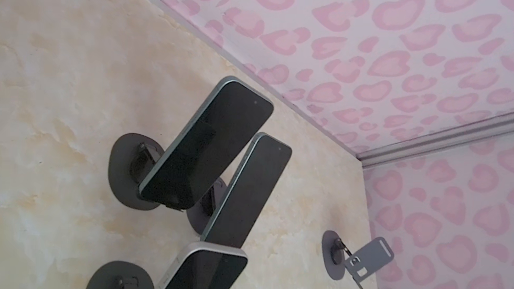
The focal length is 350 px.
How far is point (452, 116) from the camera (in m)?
0.759
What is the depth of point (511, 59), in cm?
60.6
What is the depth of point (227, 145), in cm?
34.7
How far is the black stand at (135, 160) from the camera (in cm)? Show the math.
Actual size ≈ 8.0 cm
Endpoints: (131, 207), (138, 134)
Apparent size = √((138 - 131)² + (207 - 134)²) = 73 px
Depth = focal length · actual size / apparent size = 350 · 8.0 / 73 = 38.4 cm
